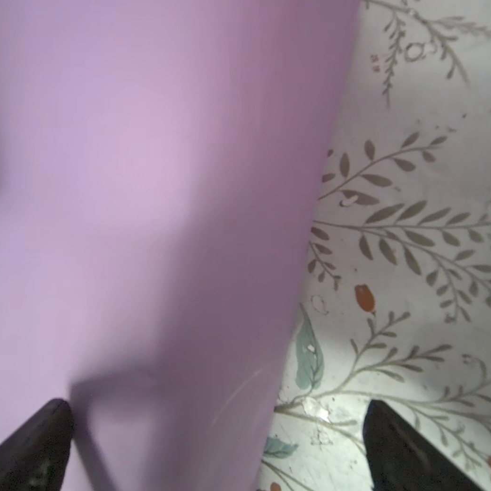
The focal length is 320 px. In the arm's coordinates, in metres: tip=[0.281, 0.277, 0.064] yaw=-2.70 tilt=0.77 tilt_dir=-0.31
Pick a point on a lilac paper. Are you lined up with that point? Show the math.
Lilac paper: pixel (147, 90)
Spot straight below the gripper: (287, 370)
Gap right in the picture ≈ 0.003 m
Gap up in the picture ≈ 0.081 m
Picture right, in the arm's axes = (cos(yaw), sin(yaw)) = (cos(-2.70), sin(-2.70)) = (-0.904, -0.427)
Picture up, in the arm's axes = (-sin(yaw), cos(yaw)) = (0.427, -0.904)
Move = gap right · picture right + gap up · picture up = 0.003 · (-0.904, -0.427) + 0.081 · (0.427, -0.904) = (0.032, -0.075) m
Goal = tip + move = (0.281, 0.277) + (0.032, -0.075) = (0.313, 0.202) m
Distance to move = √(0.032² + (-0.075)²) = 0.082 m
Lined up (within 0.02 m)? 0.082 ≥ 0.02, so no
